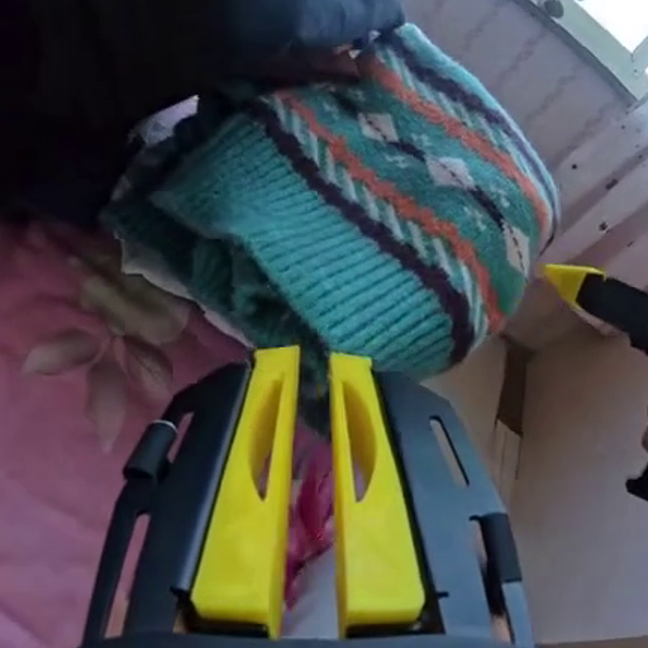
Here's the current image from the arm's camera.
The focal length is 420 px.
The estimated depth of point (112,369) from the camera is 277 millimeters.
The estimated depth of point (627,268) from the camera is 1142 millimeters.
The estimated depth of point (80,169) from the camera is 312 millimeters.
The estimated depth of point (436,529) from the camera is 70 millimeters.
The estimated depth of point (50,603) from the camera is 180 millimeters.
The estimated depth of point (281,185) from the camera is 299 millimeters.
